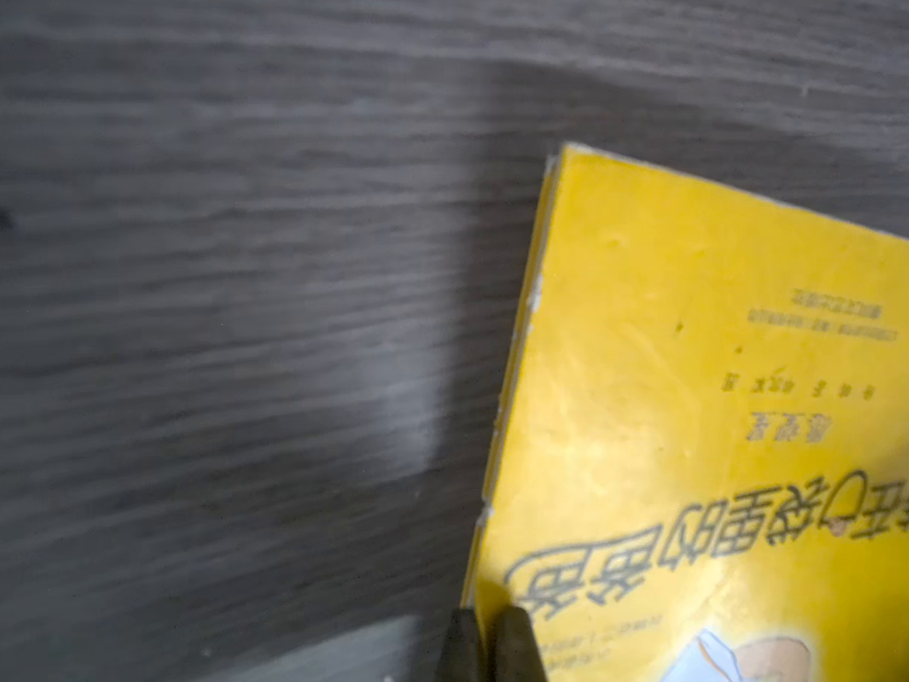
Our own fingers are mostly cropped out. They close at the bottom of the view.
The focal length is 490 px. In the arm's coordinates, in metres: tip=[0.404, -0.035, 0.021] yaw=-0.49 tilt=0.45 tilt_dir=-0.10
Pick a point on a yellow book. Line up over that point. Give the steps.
Yellow book: pixel (766, 370)
Spot straight below the gripper: (458, 601)
Offset right in the picture: about 0.056 m
Offset up in the picture: about 0.047 m
Picture right, in the arm's axes = (cos(yaw), sin(yaw)) = (cos(-0.49), sin(-0.49)) = (0.882, -0.471)
Picture up, in the arm's axes = (-sin(yaw), cos(yaw)) = (0.471, 0.882)
Move = offset right * picture right + offset up * picture up = 0.056 * (0.882, -0.471) + 0.047 * (0.471, 0.882) = (0.072, 0.015) m
Target = tip + move = (0.404, -0.035) + (0.072, 0.015) = (0.476, -0.020) m
Distance to move = sqrt(0.072^2 + 0.015^2) = 0.074 m
Lined up before moving (within 0.02 m)? 0.074 >= 0.02, so no
